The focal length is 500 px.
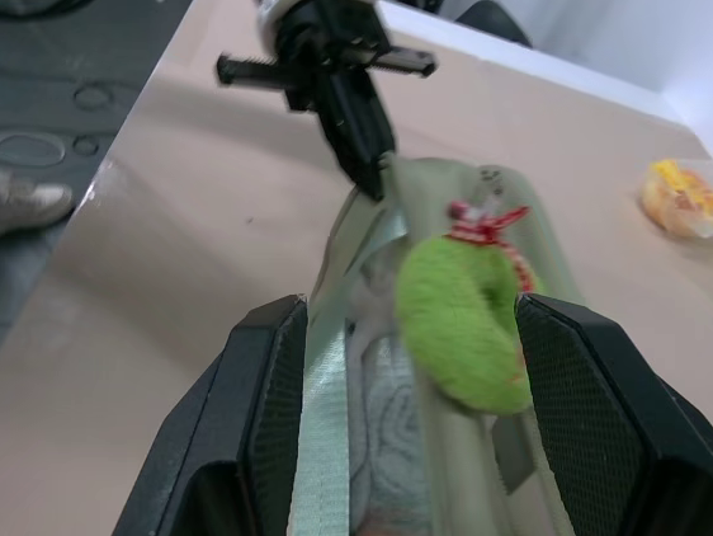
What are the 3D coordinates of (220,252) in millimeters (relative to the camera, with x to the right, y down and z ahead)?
(-91, -11, 336)

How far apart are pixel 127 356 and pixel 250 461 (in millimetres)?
237

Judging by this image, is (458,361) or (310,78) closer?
(458,361)

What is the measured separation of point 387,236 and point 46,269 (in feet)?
0.68

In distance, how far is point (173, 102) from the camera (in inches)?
17.07

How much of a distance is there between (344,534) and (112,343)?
0.530 feet

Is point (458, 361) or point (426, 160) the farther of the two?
point (426, 160)

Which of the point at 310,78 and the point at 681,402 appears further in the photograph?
the point at 310,78

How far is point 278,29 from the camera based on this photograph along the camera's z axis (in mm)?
254

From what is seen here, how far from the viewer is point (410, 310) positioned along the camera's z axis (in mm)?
175

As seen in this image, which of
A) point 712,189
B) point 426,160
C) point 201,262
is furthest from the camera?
point 712,189

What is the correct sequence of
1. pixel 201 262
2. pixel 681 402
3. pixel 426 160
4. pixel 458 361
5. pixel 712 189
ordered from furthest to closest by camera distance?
pixel 712 189
pixel 201 262
pixel 426 160
pixel 458 361
pixel 681 402

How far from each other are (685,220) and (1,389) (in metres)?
0.61

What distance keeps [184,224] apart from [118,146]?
9.6 centimetres

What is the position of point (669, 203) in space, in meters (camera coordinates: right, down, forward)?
(0.333, -0.068, 0.522)

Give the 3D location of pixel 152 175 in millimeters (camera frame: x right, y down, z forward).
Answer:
(-150, -68, 368)

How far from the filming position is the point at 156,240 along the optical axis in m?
0.33

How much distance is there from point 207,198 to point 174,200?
0.075 ft

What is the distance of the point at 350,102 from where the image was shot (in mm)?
258

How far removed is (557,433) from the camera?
85 mm

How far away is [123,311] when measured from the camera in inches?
11.31

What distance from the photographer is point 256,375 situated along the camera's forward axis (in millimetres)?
70

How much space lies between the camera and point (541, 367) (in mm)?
93
